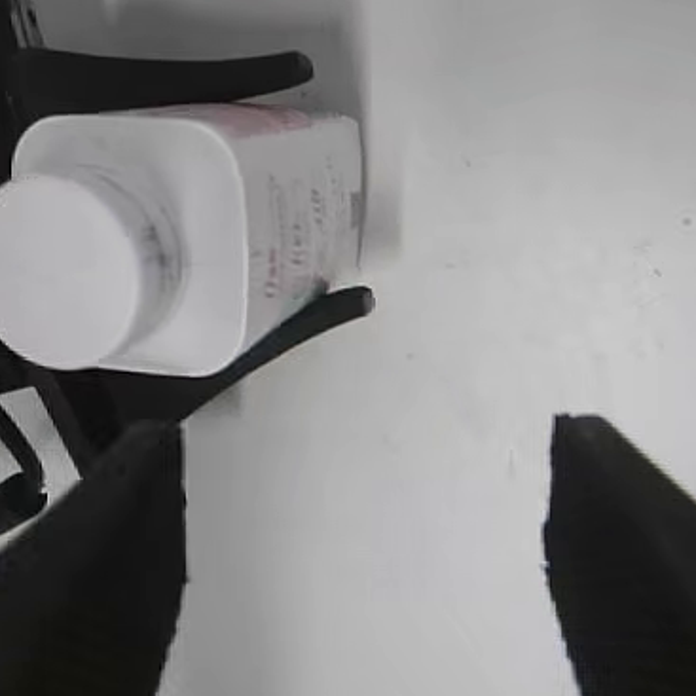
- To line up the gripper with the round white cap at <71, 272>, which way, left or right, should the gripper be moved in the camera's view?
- left
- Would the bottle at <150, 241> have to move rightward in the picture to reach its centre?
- yes
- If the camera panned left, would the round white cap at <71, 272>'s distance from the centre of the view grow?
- no
